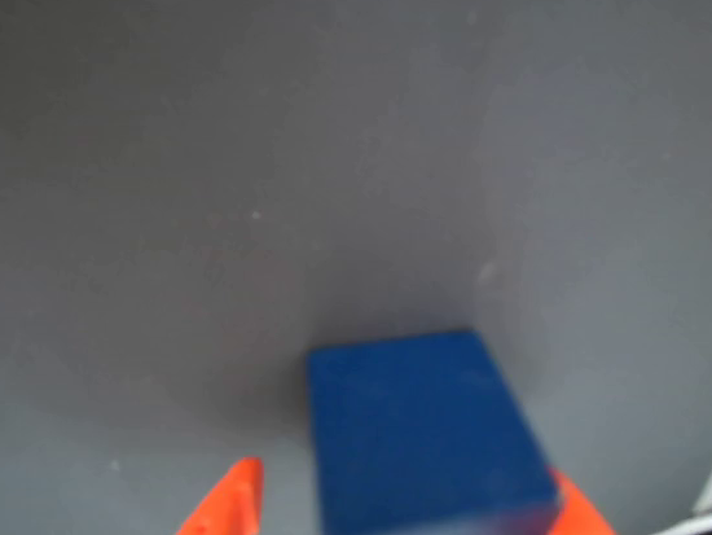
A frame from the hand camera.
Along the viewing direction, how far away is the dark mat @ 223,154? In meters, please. 0.100 meters.
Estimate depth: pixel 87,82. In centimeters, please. 9.2 centimeters.
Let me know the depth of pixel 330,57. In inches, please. 3.7 inches.
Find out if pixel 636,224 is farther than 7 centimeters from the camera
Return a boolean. True
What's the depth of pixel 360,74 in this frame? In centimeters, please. 9.5 centimeters.
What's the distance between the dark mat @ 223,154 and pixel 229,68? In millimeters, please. 18 millimeters.
